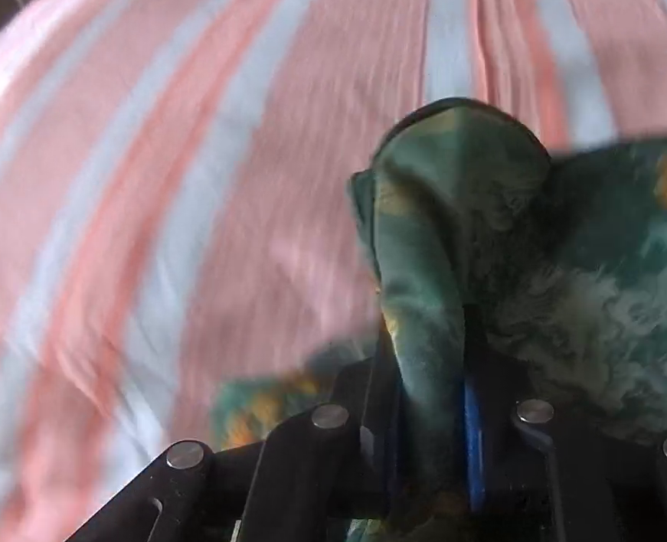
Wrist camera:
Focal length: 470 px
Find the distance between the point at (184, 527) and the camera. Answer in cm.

5.8 cm

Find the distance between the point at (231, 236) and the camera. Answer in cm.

20.4 cm

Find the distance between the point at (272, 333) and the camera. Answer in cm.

17.5 cm

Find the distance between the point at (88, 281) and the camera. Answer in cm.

20.7 cm

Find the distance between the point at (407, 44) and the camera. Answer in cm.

26.7 cm

